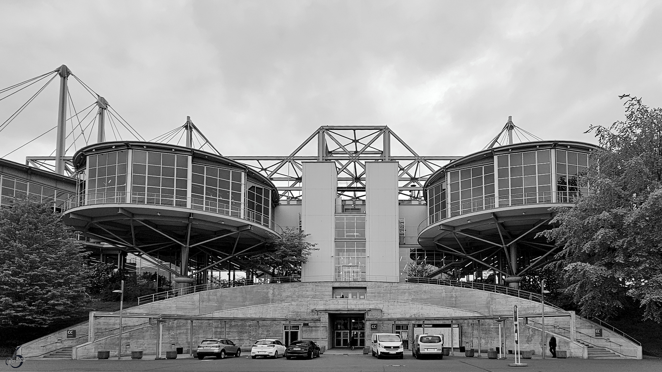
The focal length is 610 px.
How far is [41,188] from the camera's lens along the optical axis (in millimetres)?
59594

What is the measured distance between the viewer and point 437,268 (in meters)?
67.9

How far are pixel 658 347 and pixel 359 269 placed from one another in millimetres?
28404

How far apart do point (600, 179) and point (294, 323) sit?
2495 centimetres

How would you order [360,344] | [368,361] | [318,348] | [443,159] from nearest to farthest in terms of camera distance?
[368,361]
[318,348]
[360,344]
[443,159]

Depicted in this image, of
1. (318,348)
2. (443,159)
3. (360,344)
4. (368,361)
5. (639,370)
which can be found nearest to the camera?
(639,370)

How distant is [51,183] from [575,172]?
4952 cm

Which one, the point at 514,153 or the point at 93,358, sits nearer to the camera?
the point at 93,358

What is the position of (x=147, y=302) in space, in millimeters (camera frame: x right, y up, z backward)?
(-16475, -10481, -54844)

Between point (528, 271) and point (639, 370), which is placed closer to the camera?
point (639, 370)

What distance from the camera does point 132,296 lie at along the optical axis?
189 feet

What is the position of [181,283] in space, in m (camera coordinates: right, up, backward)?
(-13.75, -8.97, -55.88)

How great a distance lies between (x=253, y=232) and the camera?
194 ft

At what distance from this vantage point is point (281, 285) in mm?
57469

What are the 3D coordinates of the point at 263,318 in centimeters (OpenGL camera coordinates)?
(-528, -1039, -4759)

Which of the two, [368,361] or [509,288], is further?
[509,288]

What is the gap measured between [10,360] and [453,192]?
39.5 m

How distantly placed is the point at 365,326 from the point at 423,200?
30630 millimetres

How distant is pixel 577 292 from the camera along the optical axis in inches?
1623

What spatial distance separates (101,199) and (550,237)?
36234 mm

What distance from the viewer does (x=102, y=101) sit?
7969 cm

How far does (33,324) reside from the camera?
41.5 meters

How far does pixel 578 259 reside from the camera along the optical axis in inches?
1702
